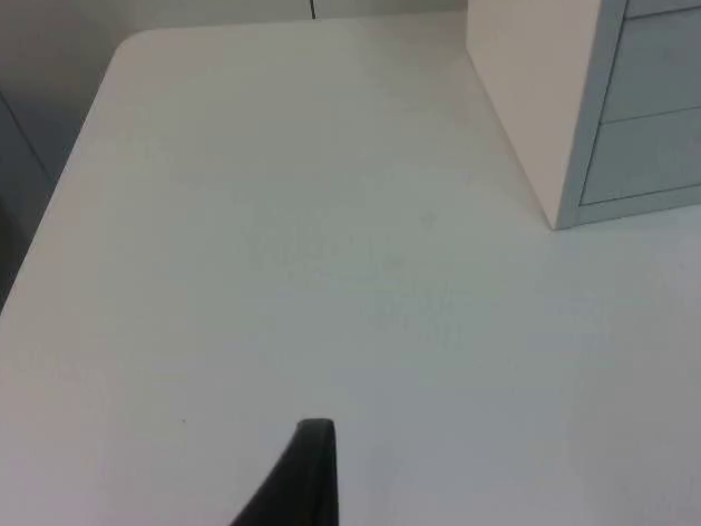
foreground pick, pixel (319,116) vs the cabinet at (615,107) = the cabinet at (615,107)
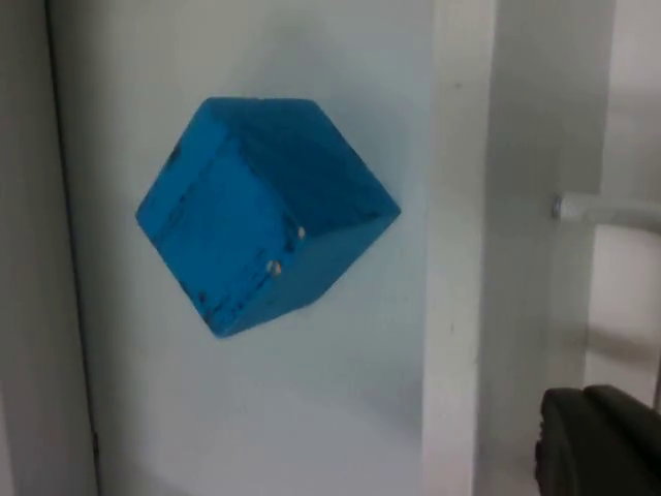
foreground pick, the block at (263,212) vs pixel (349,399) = the block at (263,212)
